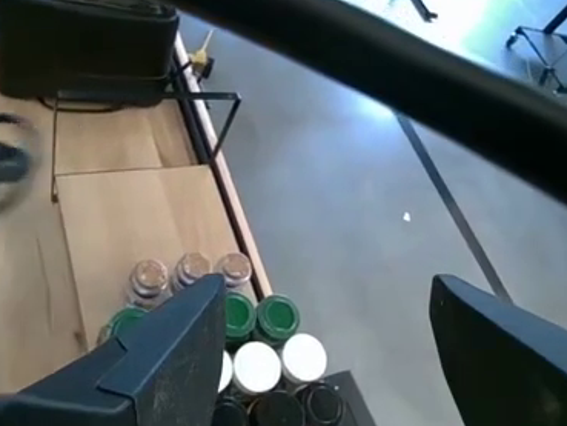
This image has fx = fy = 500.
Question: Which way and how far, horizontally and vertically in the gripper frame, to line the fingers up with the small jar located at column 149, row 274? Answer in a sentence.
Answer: In gripper coordinates, pointing the fingers straight at the small jar located at column 149, row 274 calls for a shift of 14.8 cm to the left and 18.3 cm down.

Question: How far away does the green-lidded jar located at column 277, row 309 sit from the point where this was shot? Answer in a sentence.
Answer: The green-lidded jar located at column 277, row 309 lies at roughly 48.4 cm from the camera.

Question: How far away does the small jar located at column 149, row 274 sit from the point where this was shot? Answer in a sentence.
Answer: The small jar located at column 149, row 274 lies at roughly 50.3 cm from the camera.

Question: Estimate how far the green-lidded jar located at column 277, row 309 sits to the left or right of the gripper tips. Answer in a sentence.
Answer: The off-center distance of the green-lidded jar located at column 277, row 309 from the gripper centerline is 1.8 cm to the left.

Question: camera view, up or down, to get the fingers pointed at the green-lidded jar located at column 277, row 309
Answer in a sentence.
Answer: For the fingers to point right at the green-lidded jar located at column 277, row 309, the wrist-cam view says move down.

